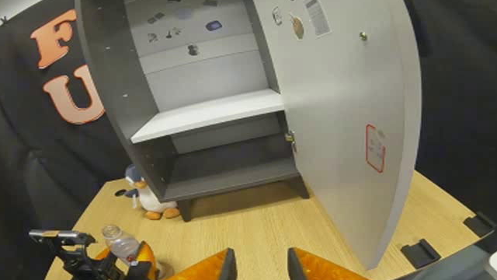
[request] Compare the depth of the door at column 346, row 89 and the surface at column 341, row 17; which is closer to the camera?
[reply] The surface at column 341, row 17
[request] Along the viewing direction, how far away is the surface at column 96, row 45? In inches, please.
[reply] 19.6 in
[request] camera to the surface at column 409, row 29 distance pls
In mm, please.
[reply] 126 mm
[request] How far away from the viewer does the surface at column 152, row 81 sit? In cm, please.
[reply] 86.1 cm
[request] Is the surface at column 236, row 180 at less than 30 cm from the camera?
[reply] No
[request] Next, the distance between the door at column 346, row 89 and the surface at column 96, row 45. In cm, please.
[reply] 58.7 cm
